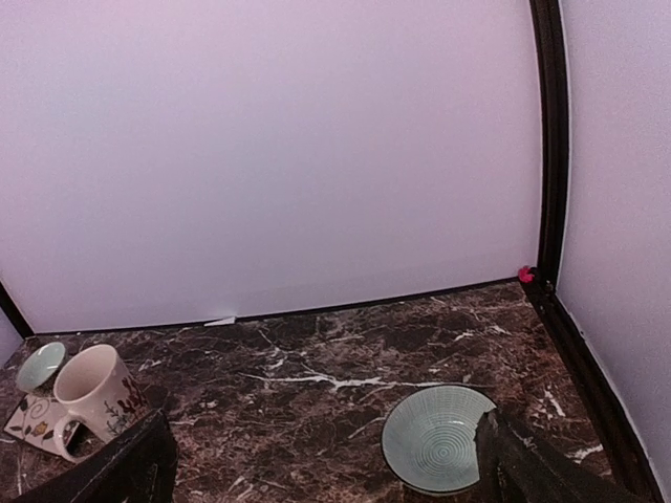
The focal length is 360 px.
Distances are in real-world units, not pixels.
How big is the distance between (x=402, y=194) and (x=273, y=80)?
0.232m

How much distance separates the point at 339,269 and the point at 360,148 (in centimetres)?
19.1

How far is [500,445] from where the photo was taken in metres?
0.081

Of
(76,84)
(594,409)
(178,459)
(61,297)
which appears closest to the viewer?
(594,409)

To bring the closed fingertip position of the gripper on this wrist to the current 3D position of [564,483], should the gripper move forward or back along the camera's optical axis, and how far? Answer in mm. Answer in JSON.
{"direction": "back", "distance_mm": 41}

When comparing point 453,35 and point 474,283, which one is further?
point 474,283

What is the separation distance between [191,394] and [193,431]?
0.067 metres

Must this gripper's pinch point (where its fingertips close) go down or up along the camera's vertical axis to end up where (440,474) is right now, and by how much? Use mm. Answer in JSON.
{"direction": "down", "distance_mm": 140}

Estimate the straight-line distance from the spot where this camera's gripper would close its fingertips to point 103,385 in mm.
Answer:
321

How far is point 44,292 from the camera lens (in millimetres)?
651

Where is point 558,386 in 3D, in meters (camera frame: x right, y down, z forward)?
(0.264, 0.152, 0.331)

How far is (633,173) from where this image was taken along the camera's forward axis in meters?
0.276

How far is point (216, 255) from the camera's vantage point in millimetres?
558

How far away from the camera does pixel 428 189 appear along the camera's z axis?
1.578ft

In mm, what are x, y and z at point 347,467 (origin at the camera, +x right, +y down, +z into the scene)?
(22, 220, 322)

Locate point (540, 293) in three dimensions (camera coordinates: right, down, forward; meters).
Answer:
(0.335, 0.065, 0.491)

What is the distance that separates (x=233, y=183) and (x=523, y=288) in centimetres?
47.0

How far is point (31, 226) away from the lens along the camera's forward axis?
0.564 m

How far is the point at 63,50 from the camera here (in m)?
0.397

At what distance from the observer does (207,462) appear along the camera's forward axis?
35.4cm

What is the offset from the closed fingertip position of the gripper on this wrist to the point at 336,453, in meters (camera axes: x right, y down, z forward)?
(0.010, 0.161, 0.247)

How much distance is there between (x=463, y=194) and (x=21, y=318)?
3.470 ft

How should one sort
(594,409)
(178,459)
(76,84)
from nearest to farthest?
(594,409) < (178,459) < (76,84)

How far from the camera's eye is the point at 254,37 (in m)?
0.394

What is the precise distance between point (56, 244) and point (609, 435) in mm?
919

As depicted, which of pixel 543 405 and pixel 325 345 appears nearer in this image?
pixel 543 405

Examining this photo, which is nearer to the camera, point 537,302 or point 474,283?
point 537,302
